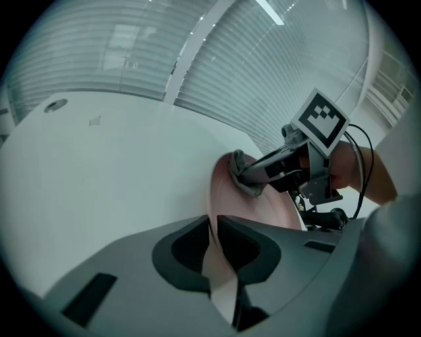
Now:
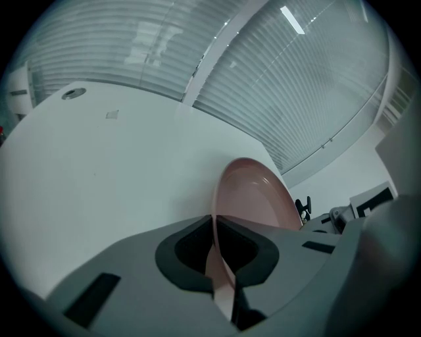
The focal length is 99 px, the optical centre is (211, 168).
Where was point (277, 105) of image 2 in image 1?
[259, 96]
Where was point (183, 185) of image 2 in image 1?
[171, 183]
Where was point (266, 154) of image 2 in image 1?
[254, 145]
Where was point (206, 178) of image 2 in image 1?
[194, 174]
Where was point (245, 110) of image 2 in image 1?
[228, 104]
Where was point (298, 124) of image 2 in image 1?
[282, 113]
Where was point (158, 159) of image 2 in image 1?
[144, 161]
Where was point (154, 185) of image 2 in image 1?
[142, 187]
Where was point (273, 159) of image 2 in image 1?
[262, 149]
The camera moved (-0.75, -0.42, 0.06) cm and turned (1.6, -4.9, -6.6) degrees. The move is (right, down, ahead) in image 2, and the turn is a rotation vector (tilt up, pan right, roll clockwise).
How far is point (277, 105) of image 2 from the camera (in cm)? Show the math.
Match in image 1: (259, 96)
Lens distortion: too large to triangulate
Depth: about 32.4 cm
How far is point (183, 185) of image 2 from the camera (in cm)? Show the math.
Match in image 1: (171, 183)
Lens distortion: small
Corrected for the turn = (171, 183) rotated by (-1.6, 4.9, 6.6) degrees = (179, 181)
Shift in x = 179 - 183 = -4 px, too small to triangulate
Depth: about 13.5 cm
